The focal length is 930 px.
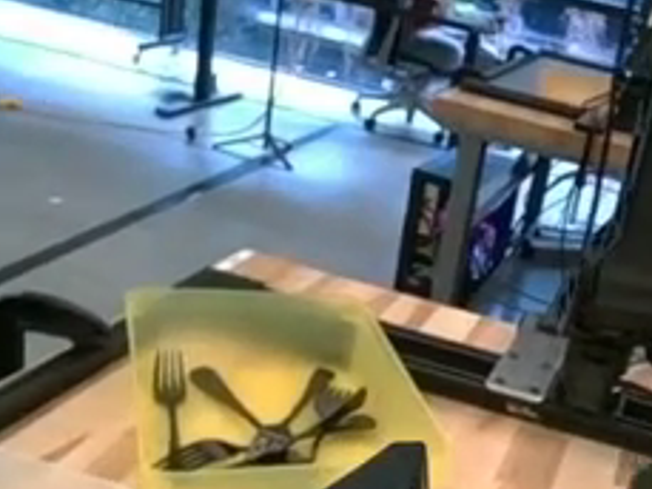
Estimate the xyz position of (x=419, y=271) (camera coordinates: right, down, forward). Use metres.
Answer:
(0.275, 0.077, 2.649)

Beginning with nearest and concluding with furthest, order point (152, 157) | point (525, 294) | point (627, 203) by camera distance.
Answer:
1. point (627, 203)
2. point (525, 294)
3. point (152, 157)

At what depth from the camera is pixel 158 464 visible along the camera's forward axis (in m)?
0.633

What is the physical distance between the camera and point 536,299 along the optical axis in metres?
2.758

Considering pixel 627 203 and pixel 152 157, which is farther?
pixel 152 157

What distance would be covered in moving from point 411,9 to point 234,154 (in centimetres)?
98.0

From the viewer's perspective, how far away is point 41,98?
4.372m

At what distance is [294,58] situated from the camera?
4717 mm

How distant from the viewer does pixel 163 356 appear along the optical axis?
74.5cm

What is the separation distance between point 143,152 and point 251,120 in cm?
72.5

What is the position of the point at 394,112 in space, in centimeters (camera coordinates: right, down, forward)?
(36.2, -65.9, 472.6)

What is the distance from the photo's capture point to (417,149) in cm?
460.5

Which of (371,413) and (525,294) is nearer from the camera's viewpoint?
(371,413)

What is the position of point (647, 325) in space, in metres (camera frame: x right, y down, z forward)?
(0.250, 0.062, 0.685)

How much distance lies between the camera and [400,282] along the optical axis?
8.852 feet

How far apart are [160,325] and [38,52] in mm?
4586

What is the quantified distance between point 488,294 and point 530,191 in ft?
1.502

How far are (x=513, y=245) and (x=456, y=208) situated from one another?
0.885 m

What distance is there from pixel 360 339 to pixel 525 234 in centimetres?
227.2

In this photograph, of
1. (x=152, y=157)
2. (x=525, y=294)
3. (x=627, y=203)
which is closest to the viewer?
(x=627, y=203)

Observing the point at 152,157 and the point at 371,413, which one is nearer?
the point at 371,413

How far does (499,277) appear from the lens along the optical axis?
110.28 inches

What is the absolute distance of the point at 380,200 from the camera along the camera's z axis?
3859mm
